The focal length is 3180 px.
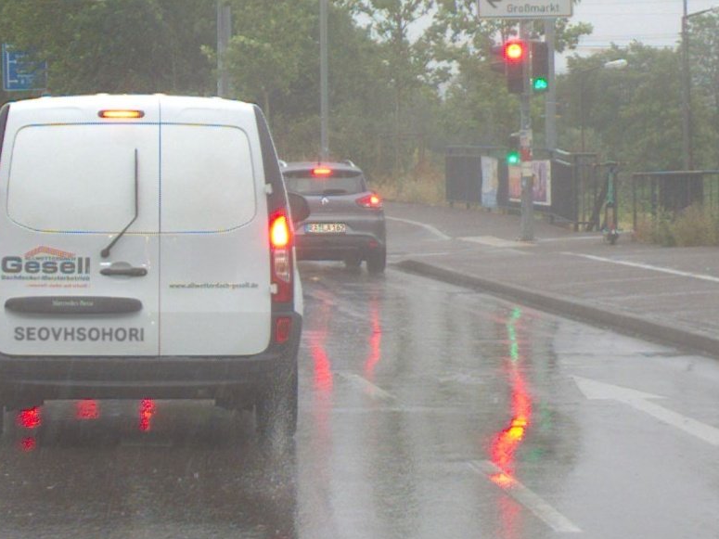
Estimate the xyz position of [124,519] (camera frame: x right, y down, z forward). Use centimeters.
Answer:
(-116, 122, 1565)

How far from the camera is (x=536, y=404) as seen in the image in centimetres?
5097

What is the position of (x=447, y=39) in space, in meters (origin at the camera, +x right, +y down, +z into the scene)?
(2.18, -5.66, 78.61)

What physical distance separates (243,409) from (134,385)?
788 mm

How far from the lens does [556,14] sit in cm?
5061

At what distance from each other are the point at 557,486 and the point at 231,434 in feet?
117

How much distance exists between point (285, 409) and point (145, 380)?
3.18ft

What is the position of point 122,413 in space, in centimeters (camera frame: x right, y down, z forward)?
(-117, 70, 1573)

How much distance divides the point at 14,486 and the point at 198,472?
1100 mm

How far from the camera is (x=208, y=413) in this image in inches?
620

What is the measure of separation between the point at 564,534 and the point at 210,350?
35.7 m

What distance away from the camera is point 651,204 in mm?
50850

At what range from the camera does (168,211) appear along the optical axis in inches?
618

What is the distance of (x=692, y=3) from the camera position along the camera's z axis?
5043 cm

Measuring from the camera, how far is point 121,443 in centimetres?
1562

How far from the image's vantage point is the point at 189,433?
15.8 meters

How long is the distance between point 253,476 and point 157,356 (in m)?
0.76

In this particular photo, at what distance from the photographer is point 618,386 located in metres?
50.4
